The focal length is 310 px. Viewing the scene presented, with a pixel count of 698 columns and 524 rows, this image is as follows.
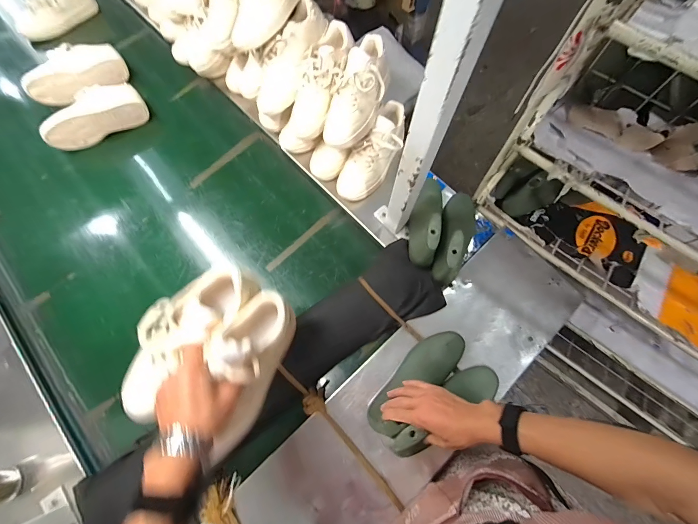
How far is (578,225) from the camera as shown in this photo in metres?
0.83

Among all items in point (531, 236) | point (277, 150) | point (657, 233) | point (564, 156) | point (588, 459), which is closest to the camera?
point (588, 459)

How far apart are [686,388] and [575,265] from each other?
48.5 cm

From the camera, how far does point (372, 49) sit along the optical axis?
71.6 cm

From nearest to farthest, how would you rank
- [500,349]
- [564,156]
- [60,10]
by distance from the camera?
[564,156], [500,349], [60,10]

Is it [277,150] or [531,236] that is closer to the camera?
[531,236]

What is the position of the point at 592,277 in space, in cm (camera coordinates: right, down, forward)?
(59.4, 3.8, 76.3)

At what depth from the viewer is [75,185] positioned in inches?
34.40

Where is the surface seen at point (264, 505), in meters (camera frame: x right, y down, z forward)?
(-0.169, 0.487, 0.626)

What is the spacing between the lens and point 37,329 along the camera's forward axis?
2.430 feet

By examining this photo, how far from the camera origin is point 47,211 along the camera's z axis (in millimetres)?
845

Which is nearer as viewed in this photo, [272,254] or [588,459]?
[588,459]

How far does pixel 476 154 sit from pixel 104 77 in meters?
1.64

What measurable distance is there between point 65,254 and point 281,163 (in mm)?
597

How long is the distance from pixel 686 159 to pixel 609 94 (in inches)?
7.82

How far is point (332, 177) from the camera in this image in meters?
0.80

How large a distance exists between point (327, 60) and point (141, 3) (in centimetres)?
80.8

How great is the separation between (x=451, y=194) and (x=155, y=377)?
2.343ft

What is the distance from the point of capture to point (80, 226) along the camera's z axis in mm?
831

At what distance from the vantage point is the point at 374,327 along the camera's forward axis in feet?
2.19

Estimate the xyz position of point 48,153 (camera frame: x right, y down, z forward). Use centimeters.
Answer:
(-87.1, -31.3, 90.6)

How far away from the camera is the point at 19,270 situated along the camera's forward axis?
784mm

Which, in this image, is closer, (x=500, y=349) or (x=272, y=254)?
(x=500, y=349)
